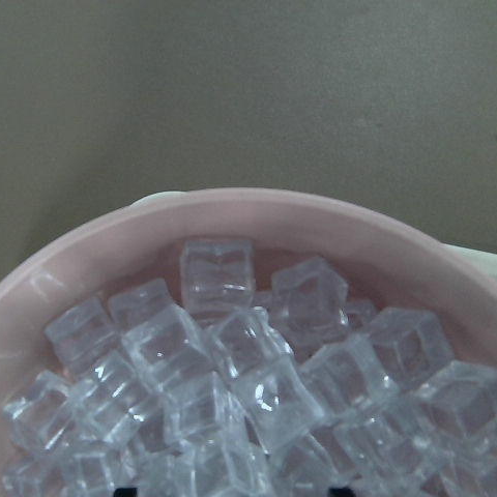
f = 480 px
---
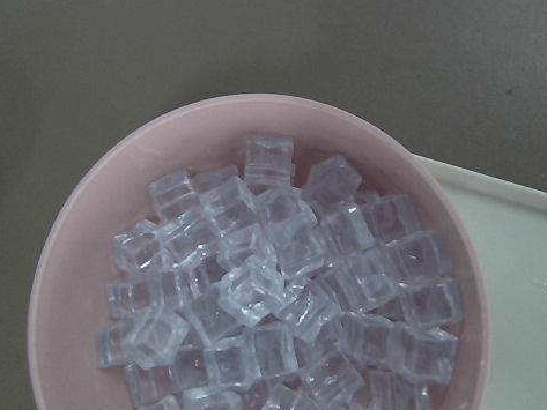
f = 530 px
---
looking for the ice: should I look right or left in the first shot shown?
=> left
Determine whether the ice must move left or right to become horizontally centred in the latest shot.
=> right
